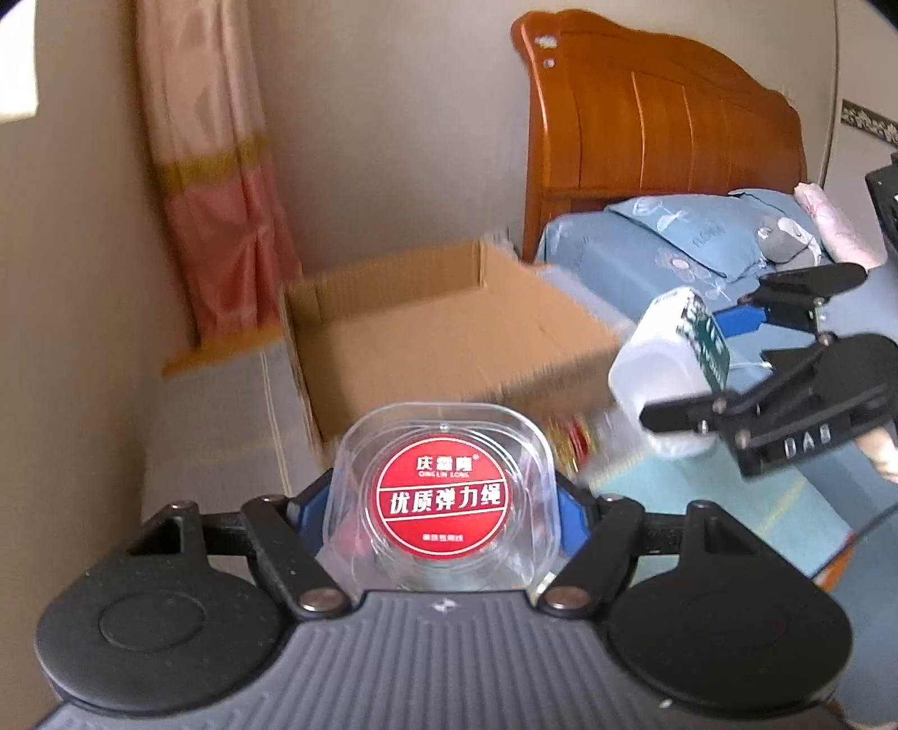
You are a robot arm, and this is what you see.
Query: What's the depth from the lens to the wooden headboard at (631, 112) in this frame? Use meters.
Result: Approximately 0.962 m.
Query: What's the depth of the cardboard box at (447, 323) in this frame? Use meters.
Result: Approximately 0.455 m.
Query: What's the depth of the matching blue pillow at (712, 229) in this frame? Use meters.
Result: Approximately 0.863 m.
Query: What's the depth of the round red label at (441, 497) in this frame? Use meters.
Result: Approximately 0.118 m.
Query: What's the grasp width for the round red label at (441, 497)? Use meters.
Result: Looks like 0.038 m.
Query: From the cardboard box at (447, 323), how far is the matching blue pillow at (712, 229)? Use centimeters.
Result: Best guess: 85.6 cm.
